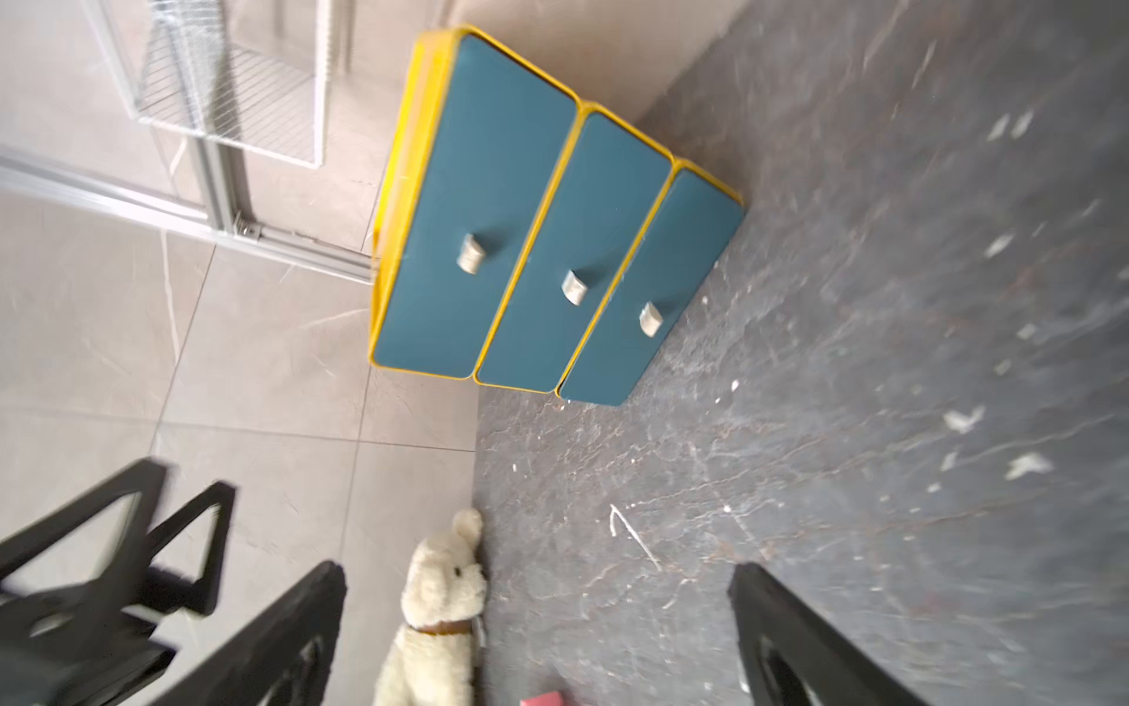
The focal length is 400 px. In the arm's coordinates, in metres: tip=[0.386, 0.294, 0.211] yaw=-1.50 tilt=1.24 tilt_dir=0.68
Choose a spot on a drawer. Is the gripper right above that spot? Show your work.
Drawer: pixel (617, 170)
Spot straight below the gripper: (903, 567)
Error right in the image: about -0.036 m
Error up in the image: about 0.198 m
Image right, in the arm's axes = (cos(yaw), sin(yaw)) = (cos(-1.50), sin(-1.50)) = (0.071, -0.997)
Image up, in the arm's axes = (-sin(yaw), cos(yaw)) = (0.997, 0.071)
Move = error right * image right + error up * image up = -0.036 * (0.071, -0.997) + 0.198 * (0.997, 0.071) = (0.195, 0.050) m
New position = tip + move = (0.386, 0.294) + (0.195, 0.050) = (0.581, 0.344) m
Distance to move = sqrt(0.195^2 + 0.050^2) = 0.201 m
Lined up (within 0.02 m)? 0.201 >= 0.02, so no
